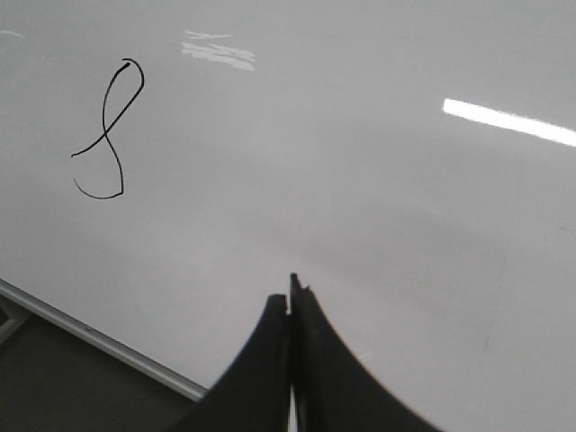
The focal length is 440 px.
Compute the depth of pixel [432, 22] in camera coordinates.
That's 30.6 cm.
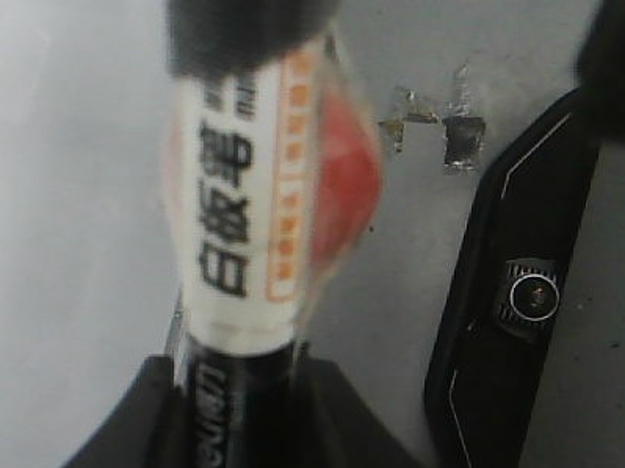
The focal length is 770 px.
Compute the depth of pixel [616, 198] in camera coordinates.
That's 81.1 cm.
